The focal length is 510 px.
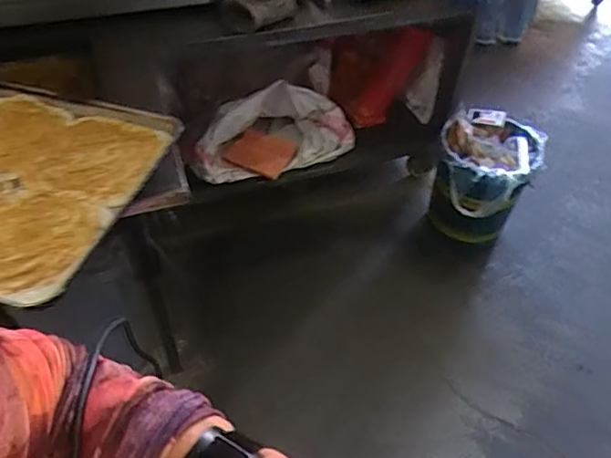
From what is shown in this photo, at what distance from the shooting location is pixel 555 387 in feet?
4.532

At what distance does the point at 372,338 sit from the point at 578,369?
1.908ft

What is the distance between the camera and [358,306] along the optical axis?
1.663 meters

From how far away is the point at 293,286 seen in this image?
1.677 meters

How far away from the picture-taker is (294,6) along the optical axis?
4.600 ft

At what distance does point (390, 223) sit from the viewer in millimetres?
1844

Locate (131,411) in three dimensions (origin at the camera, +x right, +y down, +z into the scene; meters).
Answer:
(-0.097, 0.103, 0.286)

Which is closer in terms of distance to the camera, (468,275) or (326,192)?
(468,275)

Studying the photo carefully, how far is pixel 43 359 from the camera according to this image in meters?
0.292

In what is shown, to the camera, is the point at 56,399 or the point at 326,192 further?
the point at 326,192

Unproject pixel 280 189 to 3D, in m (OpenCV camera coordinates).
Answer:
(-0.089, -0.141, 1.814)

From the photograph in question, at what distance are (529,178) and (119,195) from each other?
120.2 centimetres

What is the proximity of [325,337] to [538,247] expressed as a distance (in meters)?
0.821

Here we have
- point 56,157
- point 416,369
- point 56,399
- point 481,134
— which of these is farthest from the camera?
point 481,134

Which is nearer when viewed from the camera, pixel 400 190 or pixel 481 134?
pixel 481 134

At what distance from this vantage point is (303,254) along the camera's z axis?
176.2 centimetres

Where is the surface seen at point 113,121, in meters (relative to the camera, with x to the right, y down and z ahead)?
(-0.332, -0.185, 0.882)

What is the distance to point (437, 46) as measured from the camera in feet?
6.007

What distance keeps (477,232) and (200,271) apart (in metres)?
0.934

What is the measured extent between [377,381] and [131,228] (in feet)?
2.742

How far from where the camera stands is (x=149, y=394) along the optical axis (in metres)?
0.299

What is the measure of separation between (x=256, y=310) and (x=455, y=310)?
62.5 cm

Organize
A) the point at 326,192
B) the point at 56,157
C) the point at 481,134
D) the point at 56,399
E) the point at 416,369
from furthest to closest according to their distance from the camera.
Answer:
the point at 326,192, the point at 481,134, the point at 416,369, the point at 56,157, the point at 56,399
